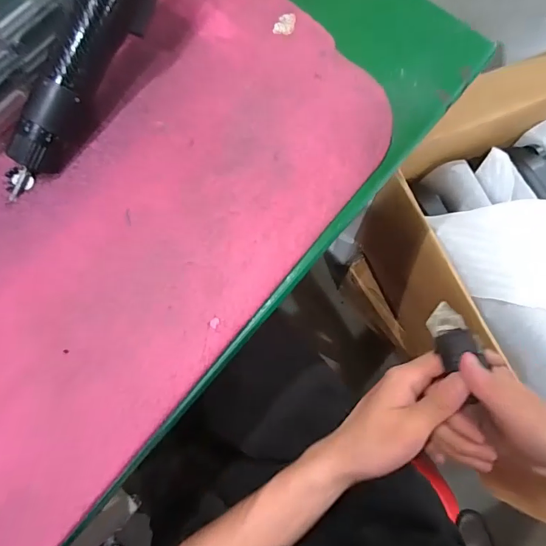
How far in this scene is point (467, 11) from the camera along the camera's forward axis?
4.993 feet

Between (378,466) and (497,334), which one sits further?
(497,334)

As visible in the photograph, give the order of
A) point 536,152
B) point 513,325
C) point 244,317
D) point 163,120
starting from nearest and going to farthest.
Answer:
point 244,317, point 163,120, point 513,325, point 536,152

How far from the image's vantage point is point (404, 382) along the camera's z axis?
0.306 metres

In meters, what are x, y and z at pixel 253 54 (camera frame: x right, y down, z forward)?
(-0.015, -0.177, 0.325)

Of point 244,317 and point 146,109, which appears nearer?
point 244,317

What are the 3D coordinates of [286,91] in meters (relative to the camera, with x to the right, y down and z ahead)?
(0.011, -0.143, 0.316)

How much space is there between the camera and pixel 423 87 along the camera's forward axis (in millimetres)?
319

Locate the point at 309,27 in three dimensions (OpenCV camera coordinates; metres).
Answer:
(0.031, -0.202, 0.326)

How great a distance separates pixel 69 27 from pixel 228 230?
16.8 centimetres

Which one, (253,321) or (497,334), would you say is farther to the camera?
(497,334)

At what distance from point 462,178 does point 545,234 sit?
0.537 feet

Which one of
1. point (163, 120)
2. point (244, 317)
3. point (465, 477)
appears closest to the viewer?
point (244, 317)

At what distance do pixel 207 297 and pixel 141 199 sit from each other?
9.0cm

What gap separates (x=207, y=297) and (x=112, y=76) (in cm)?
19.5

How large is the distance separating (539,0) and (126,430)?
1.803m

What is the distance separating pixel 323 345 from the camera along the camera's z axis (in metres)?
1.037

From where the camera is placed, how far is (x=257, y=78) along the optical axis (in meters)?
0.321

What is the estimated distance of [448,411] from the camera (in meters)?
0.284

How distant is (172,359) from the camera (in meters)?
0.280

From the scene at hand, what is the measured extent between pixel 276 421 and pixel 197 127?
12.77 inches

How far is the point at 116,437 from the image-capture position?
0.273 meters

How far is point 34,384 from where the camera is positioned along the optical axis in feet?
0.934
